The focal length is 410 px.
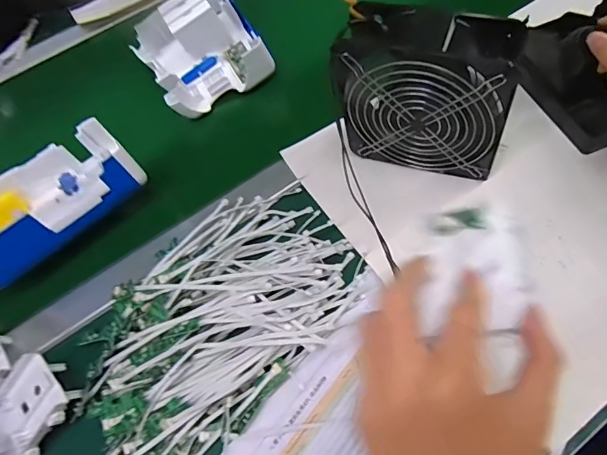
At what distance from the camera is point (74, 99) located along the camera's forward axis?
2.506ft

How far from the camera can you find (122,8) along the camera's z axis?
70.6cm

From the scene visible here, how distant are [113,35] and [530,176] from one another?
26.74 inches

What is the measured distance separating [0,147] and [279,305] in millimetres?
642

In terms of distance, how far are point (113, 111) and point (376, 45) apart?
59.8 cm

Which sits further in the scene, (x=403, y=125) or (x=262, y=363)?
(x=403, y=125)

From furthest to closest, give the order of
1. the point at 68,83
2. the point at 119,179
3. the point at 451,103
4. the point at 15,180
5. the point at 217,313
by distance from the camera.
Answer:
the point at 68,83 → the point at 15,180 → the point at 119,179 → the point at 217,313 → the point at 451,103

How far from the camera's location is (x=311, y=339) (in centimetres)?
34.9

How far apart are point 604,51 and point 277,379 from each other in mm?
408

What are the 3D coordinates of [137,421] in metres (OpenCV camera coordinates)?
(-0.131, 0.157, 0.352)

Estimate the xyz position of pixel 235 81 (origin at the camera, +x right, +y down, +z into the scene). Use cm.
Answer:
(-8.1, -18.3, 54.5)

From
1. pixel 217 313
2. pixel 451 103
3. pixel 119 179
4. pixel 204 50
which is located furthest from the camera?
pixel 204 50

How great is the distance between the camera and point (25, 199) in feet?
1.719

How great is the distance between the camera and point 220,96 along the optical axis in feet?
1.798

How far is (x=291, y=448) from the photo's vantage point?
334 millimetres

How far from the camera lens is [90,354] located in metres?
0.410

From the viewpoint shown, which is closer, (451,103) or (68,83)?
(451,103)

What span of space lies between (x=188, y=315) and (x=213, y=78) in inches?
12.57

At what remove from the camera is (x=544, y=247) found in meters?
0.365

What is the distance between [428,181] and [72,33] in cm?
59.9

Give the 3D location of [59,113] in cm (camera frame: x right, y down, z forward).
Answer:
(-39.9, -18.9, 76.6)

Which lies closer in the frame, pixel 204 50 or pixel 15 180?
pixel 15 180

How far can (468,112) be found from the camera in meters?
0.337
